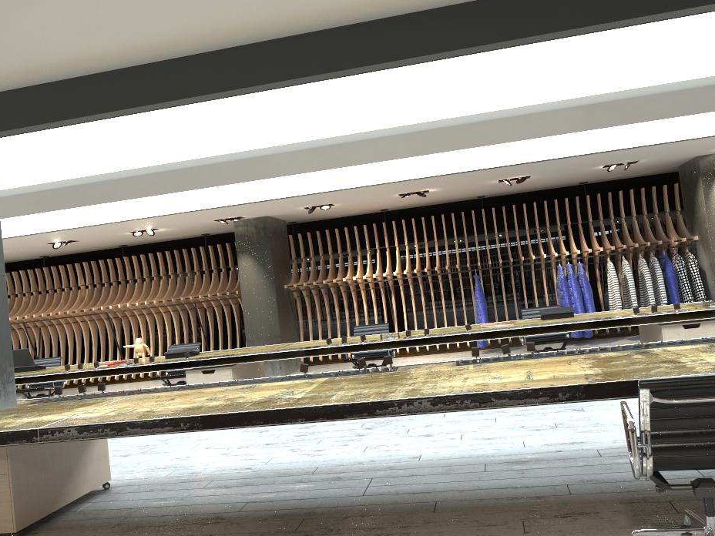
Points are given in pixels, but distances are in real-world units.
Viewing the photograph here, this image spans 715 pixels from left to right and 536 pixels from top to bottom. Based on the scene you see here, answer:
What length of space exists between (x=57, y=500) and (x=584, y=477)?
3.59m

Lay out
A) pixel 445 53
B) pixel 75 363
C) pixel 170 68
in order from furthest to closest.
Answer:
pixel 75 363 → pixel 170 68 → pixel 445 53

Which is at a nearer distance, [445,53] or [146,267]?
[445,53]

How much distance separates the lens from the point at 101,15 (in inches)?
125

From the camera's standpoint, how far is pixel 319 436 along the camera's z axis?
654 centimetres

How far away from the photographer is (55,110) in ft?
13.0

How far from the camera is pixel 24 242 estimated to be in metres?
11.7

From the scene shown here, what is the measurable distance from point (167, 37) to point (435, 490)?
3185 millimetres

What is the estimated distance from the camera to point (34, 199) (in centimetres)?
721

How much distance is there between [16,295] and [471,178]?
74.0 ft

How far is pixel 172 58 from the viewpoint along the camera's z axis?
383 centimetres

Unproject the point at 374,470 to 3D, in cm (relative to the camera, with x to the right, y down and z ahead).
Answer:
(13, 151, 513)

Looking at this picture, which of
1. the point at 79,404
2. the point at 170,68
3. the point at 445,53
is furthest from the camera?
the point at 79,404

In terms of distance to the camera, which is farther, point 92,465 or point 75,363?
point 75,363

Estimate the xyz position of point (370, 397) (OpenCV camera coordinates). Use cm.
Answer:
(8, 73, 386)

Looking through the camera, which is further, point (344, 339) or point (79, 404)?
point (344, 339)

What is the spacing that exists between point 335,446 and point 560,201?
12.6 metres

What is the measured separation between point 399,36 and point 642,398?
214cm

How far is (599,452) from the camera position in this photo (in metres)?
4.93

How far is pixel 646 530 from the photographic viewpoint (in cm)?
309

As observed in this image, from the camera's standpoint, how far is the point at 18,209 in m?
7.24

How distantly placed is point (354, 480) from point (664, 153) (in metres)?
7.42

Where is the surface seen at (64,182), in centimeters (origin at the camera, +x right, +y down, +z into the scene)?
(-298, -87, 688)
